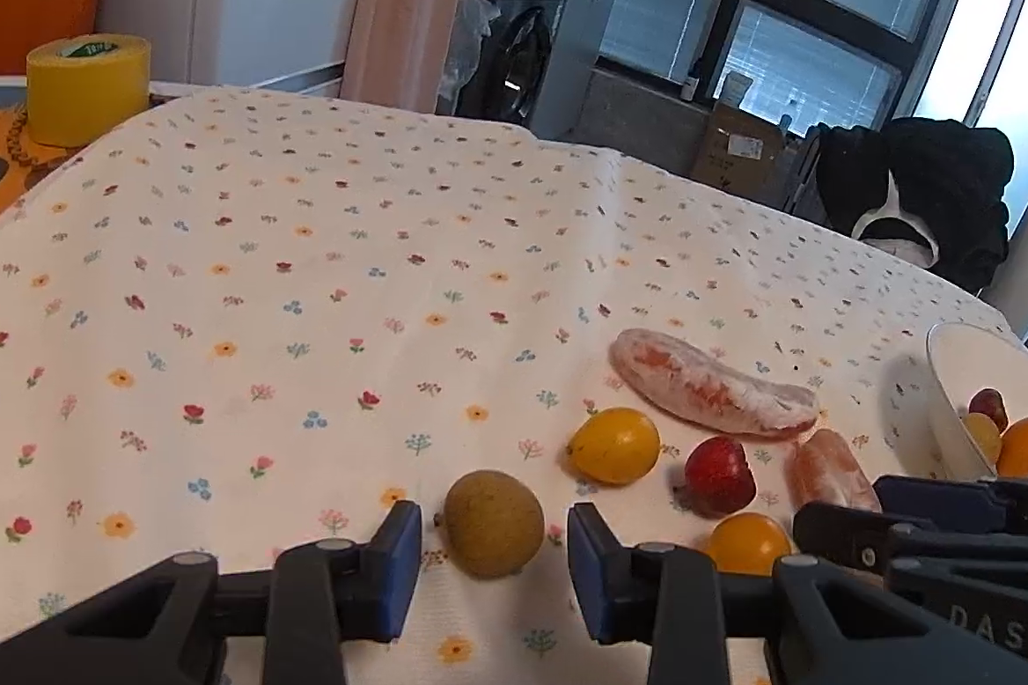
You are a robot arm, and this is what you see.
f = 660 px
depth of the yellow tape roll near x=86, y=86
A rough figure will do. About 29 cm from the camera.
Tell me the distance between the white plate near x=971, y=360 and the small yellow fruit near x=614, y=448. A rough figure will do. Just about 26 cm.
Determine whether the brownish-green fruit near x=492, y=515 is narrower than 6 cm. (yes/no) Yes.
How wide is the small yellow fruit near x=614, y=448 from the gripper's point of view? A rough figure will do. 3 cm, roughly.
Seen from the camera, which is farther off, the brownish-green fruit near x=492, y=515 or the white plate near x=971, y=360? The white plate, by depth.
